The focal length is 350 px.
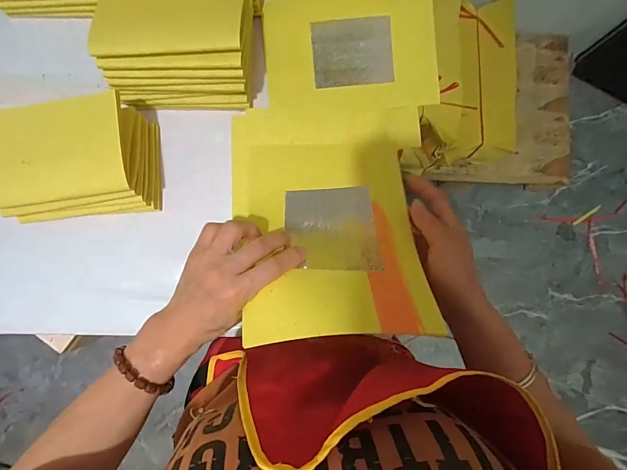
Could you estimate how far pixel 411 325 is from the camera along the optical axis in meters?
0.261

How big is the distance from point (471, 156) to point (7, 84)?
1.218m

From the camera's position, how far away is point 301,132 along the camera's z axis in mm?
403

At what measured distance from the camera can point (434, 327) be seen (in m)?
0.261

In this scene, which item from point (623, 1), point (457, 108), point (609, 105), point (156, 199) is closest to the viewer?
point (156, 199)

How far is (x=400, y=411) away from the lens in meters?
0.210

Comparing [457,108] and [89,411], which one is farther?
[457,108]

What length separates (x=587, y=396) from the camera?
1374 mm

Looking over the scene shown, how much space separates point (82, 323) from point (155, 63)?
356 millimetres

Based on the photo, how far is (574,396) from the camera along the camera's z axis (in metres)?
1.371

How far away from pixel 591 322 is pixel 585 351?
0.116 metres

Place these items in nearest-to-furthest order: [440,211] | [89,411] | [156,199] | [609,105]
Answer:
1. [89,411]
2. [440,211]
3. [156,199]
4. [609,105]

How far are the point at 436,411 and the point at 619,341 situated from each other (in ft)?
5.474

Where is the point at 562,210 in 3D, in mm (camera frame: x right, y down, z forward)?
(977, -88, 1466)

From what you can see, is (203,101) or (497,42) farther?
(497,42)

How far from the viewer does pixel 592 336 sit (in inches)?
55.65

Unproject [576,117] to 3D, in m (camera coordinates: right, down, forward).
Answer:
(1.126, -0.500, 1.637)

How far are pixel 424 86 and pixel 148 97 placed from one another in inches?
13.92

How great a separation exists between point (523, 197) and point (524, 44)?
0.555 m

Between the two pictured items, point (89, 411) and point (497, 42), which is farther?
point (497, 42)

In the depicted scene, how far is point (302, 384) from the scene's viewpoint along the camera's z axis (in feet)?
0.783

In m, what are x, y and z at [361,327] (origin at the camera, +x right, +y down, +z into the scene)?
(0.035, 0.069, 0.259)

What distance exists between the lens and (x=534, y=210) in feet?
4.712
